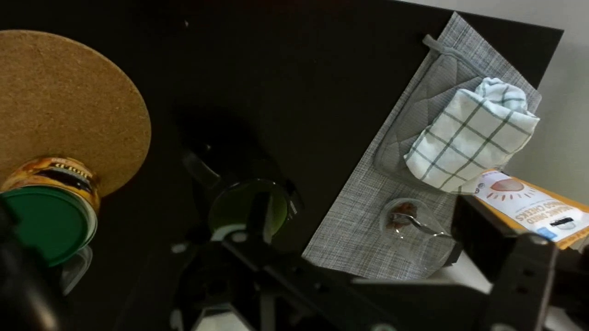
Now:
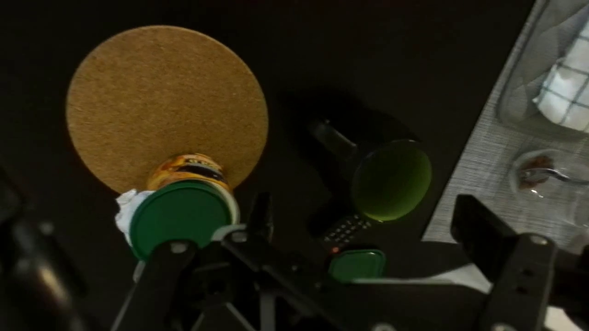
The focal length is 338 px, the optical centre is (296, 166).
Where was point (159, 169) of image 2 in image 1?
[20, 169]
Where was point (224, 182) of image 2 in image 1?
[88, 192]
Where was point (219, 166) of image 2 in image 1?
[90, 173]
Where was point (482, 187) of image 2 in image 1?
[356, 222]
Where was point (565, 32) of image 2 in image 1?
[434, 105]
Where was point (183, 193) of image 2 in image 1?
[36, 199]
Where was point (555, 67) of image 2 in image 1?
[423, 132]
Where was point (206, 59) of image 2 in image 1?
[89, 72]
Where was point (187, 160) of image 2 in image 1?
[53, 163]
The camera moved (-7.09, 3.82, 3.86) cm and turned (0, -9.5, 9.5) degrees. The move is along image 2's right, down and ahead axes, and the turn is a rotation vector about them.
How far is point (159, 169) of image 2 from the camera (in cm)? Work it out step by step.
In image 1: (20, 169)
Lens distortion: small
Corrected for the turn = (20, 169) rotated by (0, 9.5, -9.5) degrees = (106, 205)
Disparity in x = 106 - 159 = -53 px
Pixels from centre = 106 - 296 = -190 px
Depth = (focal length × move right - pixels from centre × move ahead) / disparity = (338 × (-7.09) - (-190) × 3.86) / (-53) = (-2396.42 - (-733.4)) / (-53) = -1663.02 / (-53) = 31.4 cm
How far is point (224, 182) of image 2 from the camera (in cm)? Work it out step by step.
In image 1: (88, 192)
Lens distortion: small
Corrected for the turn = (88, 192) rotated by (0, 9.5, -9.5) degrees = (165, 217)
Disparity in x = 165 - 224 = -59 px
Pixels from centre = 165 - 296 = -131 px
Depth = (focal length × move right - pixels from centre × move ahead) / disparity = (338 × (-7.09) - (-131) × 3.86) / (-59) = (-2396.42 - (-505.66)) / (-59) = -1890.76 / (-59) = 32.0 cm
